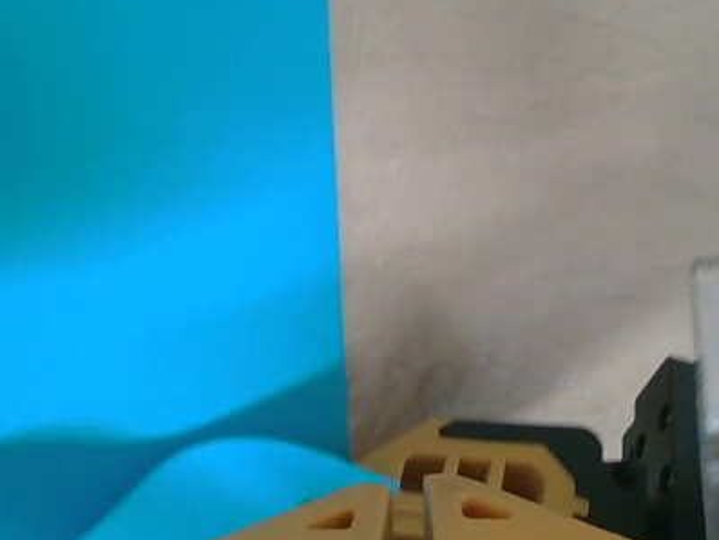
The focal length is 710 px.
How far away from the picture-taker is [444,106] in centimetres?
16.7

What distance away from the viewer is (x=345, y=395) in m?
0.18

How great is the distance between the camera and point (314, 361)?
0.17 meters

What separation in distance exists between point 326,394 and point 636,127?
0.14m

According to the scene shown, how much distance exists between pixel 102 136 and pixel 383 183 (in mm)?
65

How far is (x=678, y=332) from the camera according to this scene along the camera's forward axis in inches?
11.54

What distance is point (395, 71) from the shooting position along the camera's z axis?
0.508 feet

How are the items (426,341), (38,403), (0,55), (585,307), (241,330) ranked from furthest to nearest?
(585,307)
(426,341)
(241,330)
(38,403)
(0,55)

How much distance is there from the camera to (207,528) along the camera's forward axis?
0.14 metres

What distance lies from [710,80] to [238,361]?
0.20 metres

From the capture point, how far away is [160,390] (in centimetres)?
14.3

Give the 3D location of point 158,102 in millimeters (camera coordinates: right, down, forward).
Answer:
(-35, -29, 124)

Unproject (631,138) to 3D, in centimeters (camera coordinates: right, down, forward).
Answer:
(8.8, -4.3, 22.4)

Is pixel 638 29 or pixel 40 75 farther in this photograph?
pixel 638 29

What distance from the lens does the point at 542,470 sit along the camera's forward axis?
0.16 metres

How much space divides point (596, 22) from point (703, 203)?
4.46 inches

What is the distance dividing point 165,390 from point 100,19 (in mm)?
71

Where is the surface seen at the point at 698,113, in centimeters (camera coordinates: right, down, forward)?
(12.3, -5.7, 24.8)

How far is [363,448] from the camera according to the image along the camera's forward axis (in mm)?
188

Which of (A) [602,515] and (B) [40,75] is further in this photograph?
(A) [602,515]

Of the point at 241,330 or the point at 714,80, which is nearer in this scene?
the point at 241,330

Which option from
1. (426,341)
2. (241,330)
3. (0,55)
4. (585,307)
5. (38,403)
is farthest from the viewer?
(585,307)

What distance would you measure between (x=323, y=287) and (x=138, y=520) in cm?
6.0
